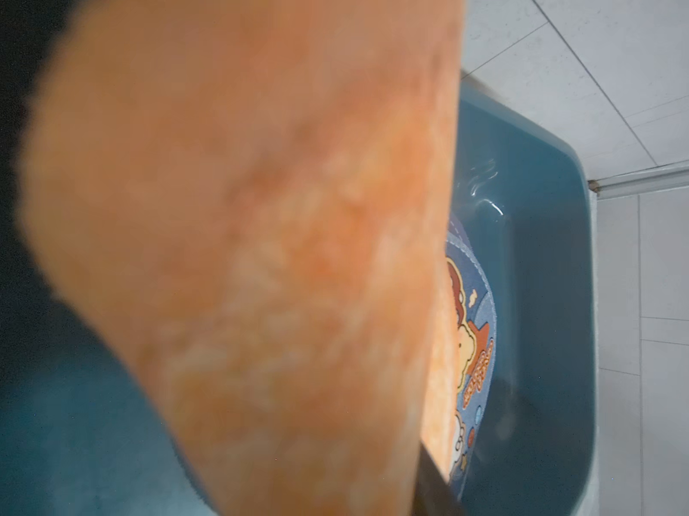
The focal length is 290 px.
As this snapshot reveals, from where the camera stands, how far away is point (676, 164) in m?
0.398

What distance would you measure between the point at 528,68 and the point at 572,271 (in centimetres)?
14.8

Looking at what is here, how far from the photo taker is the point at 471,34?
0.609ft

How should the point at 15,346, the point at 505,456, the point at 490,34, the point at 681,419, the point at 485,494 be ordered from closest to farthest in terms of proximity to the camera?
the point at 15,346 < the point at 490,34 < the point at 485,494 < the point at 505,456 < the point at 681,419

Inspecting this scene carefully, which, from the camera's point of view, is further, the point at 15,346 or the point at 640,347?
the point at 640,347

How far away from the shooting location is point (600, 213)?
50.7 cm

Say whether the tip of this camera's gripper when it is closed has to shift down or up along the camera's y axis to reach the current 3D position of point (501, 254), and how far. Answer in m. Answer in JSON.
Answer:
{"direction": "up", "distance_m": 0.055}

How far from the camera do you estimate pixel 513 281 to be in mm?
246

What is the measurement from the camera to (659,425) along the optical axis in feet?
1.451

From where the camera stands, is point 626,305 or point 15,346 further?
point 626,305

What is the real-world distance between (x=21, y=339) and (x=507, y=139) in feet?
0.741

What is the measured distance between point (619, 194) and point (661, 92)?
1.032ft

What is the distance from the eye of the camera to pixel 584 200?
20.0 cm

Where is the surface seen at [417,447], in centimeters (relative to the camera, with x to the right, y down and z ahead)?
(1.8, 4.4, 7.0)

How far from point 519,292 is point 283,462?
24.7cm

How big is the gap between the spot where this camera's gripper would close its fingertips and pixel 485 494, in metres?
0.195

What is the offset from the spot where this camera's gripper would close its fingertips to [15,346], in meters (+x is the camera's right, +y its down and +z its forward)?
(-0.108, -0.026, 0.001)

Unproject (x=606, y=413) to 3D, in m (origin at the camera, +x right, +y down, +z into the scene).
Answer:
(0.468, 0.260, 0.488)

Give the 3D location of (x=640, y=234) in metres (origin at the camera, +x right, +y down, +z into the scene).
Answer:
(0.505, -0.038, 0.471)

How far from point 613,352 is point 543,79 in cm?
50.5

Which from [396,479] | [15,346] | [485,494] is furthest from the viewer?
[485,494]

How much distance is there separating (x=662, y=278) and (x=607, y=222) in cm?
11.5

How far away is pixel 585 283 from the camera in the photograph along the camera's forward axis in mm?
207

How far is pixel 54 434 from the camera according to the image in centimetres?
9.9

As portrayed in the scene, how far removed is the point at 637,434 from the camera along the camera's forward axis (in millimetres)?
459

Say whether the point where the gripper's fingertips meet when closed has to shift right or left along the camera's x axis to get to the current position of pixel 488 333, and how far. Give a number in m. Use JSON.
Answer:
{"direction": "right", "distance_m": 0.098}
